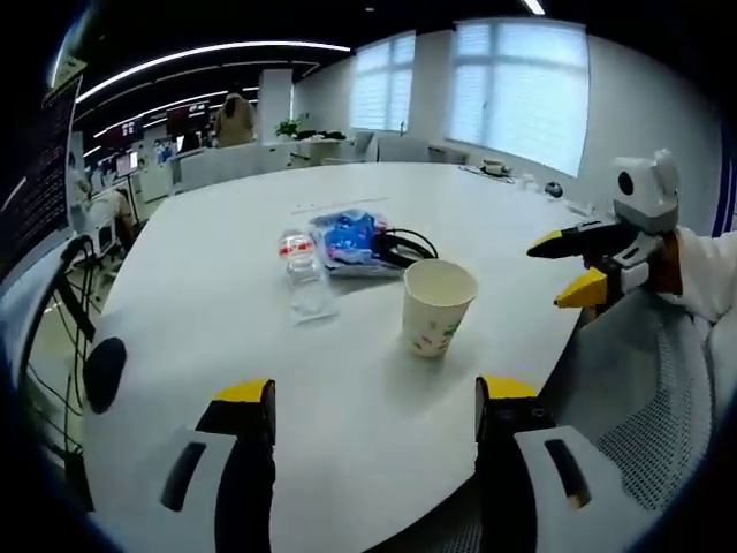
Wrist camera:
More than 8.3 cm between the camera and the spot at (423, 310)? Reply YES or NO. YES
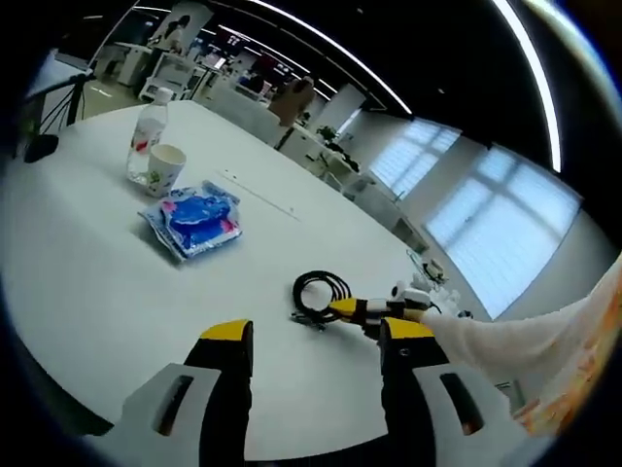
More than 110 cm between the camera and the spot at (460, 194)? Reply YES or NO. YES
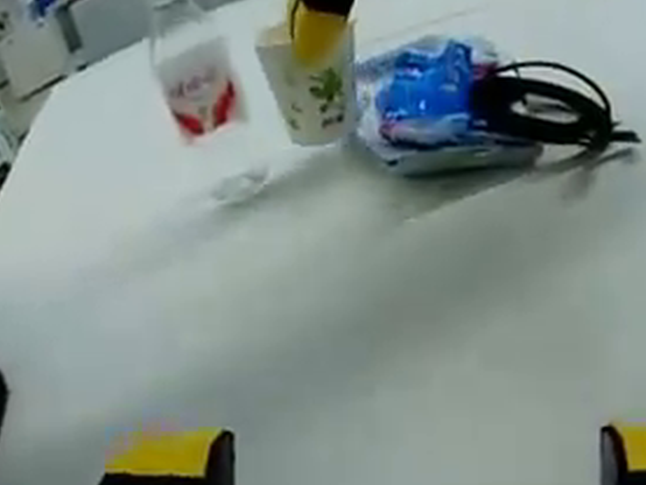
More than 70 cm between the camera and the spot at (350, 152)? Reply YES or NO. NO
